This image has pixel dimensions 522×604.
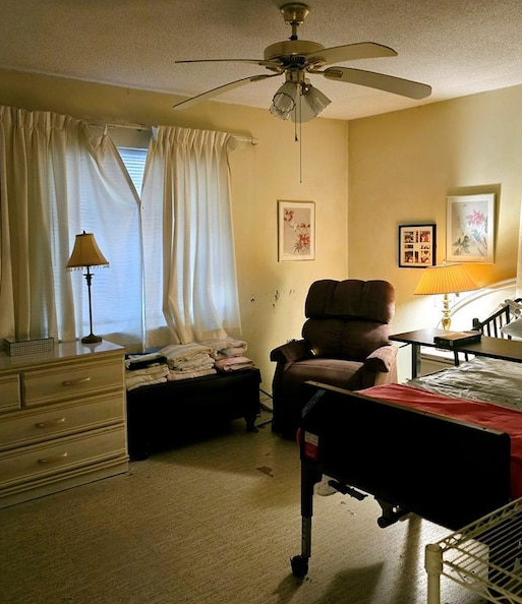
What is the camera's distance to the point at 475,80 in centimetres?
402

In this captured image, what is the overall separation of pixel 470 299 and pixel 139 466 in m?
2.79

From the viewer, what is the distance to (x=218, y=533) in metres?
2.82

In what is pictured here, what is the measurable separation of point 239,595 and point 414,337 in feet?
6.52

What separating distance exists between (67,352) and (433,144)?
10.8 feet

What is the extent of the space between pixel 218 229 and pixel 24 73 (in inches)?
65.0

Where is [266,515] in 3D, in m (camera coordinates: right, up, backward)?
(0.03, -1.13, -2.98)

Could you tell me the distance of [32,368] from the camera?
126 inches

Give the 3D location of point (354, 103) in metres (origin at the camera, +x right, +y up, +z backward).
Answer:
(0.75, 1.59, -4.62)

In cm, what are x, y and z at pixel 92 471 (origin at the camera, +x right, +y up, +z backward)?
(-102, -103, -344)

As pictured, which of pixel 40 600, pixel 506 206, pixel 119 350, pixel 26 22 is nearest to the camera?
pixel 40 600

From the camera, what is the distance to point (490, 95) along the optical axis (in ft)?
14.1

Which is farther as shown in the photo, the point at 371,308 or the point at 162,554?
the point at 371,308

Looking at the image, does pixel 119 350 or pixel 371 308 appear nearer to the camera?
pixel 119 350

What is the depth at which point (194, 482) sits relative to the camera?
11.2 feet

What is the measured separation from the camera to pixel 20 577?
2489 mm

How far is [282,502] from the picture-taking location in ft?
10.2

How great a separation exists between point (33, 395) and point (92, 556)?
101 cm

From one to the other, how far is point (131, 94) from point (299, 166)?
1.59 m

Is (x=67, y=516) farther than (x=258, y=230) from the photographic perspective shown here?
No

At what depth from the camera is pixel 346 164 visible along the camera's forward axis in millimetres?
5418

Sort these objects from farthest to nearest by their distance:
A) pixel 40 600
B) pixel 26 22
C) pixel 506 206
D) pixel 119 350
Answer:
pixel 506 206 > pixel 119 350 > pixel 26 22 > pixel 40 600

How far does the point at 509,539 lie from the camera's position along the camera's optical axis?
165 centimetres
